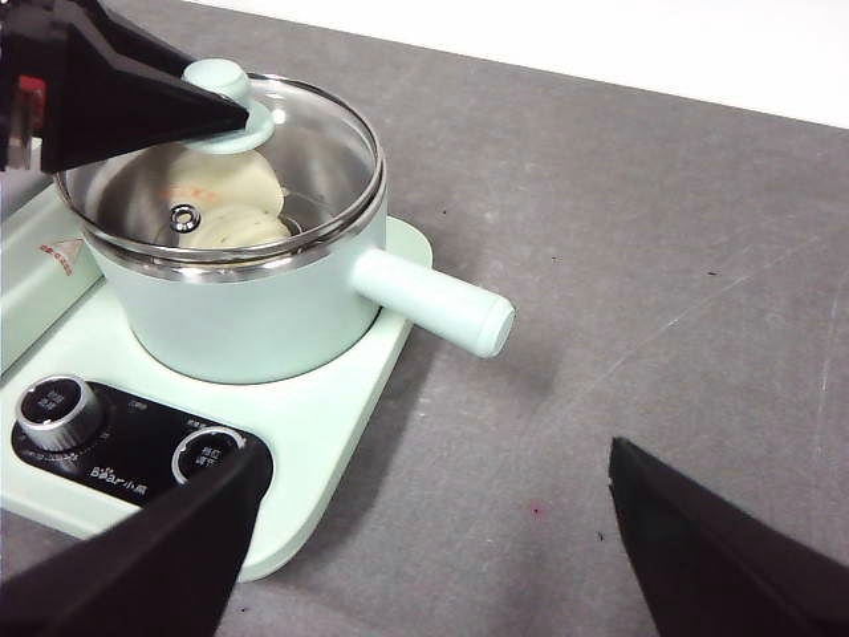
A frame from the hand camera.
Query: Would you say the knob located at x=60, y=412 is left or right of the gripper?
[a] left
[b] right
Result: a
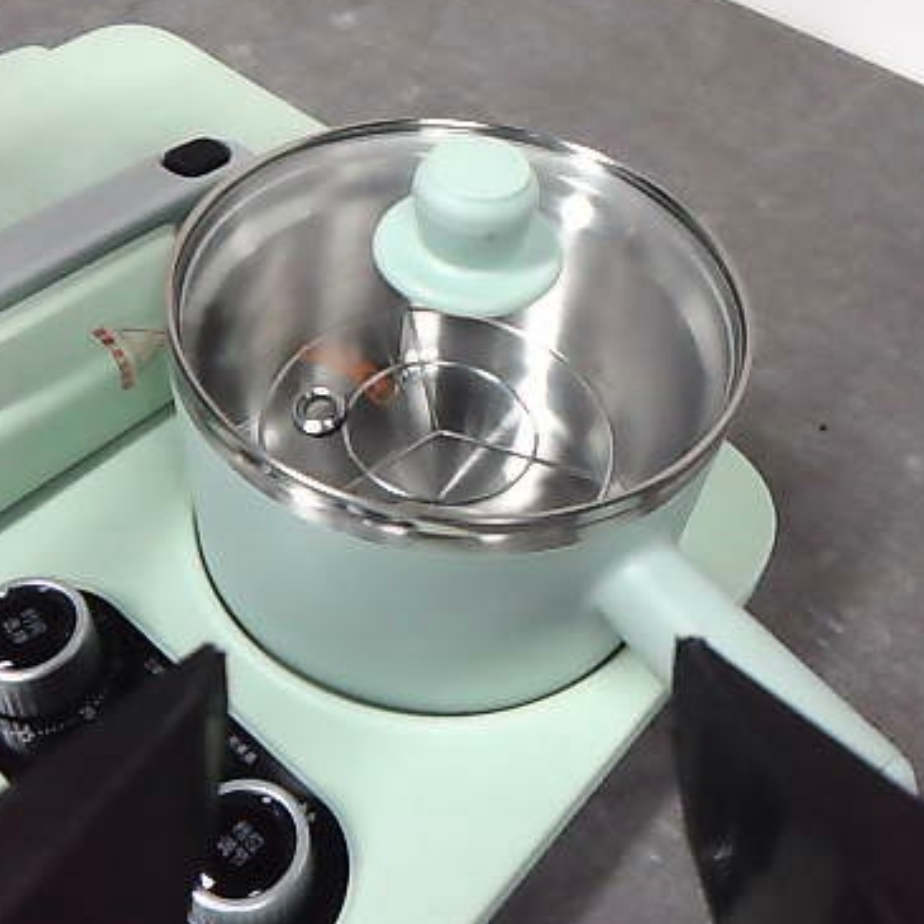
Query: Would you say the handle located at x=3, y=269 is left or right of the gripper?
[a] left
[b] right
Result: a
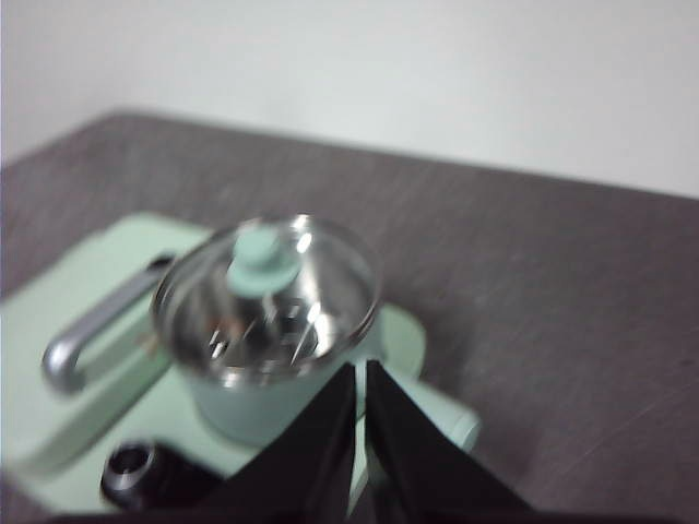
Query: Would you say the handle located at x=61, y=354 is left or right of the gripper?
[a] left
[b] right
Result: a
